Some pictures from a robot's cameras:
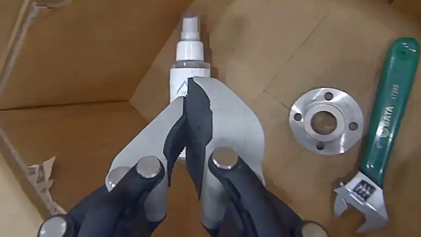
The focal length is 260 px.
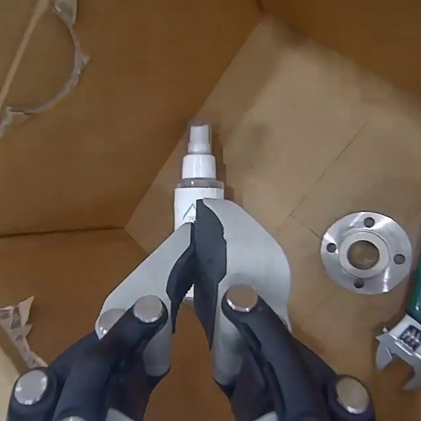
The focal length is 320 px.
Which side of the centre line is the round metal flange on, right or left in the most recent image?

right

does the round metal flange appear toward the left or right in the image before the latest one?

right

